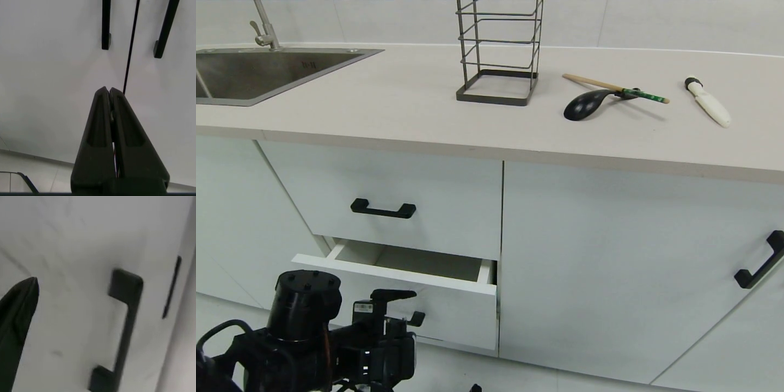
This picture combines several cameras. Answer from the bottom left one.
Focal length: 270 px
> whats closer to the camera the surface at (186, 322) or the surface at (79, 197)
(A) the surface at (79, 197) (B) the surface at (186, 322)
(A) the surface at (79, 197)
> Give me the depth of the surface at (47, 268).
(A) 71 cm (B) 21 cm (C) 38 cm (D) 11 cm
(B) 21 cm
> Report the point-to-point distance between the surface at (191, 372) and the surface at (186, 322).
(A) 12 cm (B) 19 cm (C) 7 cm
(A) 12 cm
> The surface at (75, 266) is less than 50 cm from camera, true?
(A) Yes (B) No
(A) Yes
> Is the surface at (42, 217) more in the foreground than the surface at (72, 296)?
(A) Yes (B) No
(A) Yes
> If I'm looking through this camera, how far away is the surface at (191, 372)?
(A) 28 cm (B) 260 cm (C) 59 cm (D) 124 cm
(C) 59 cm
